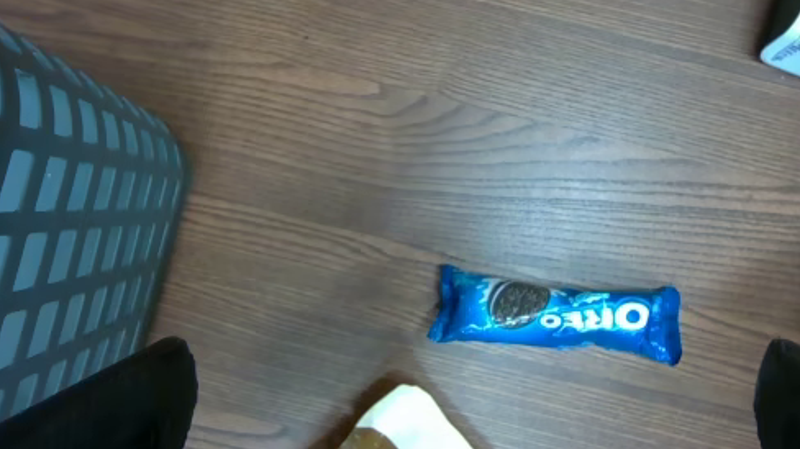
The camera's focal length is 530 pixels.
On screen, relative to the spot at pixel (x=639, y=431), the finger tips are higher.
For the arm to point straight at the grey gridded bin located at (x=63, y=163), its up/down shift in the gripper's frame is 2.5 centimeters down.
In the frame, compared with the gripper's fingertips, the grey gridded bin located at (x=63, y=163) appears higher.
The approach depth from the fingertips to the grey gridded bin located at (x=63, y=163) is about 14.7 centimeters.
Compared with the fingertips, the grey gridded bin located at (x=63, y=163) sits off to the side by 18.3 centimeters left.
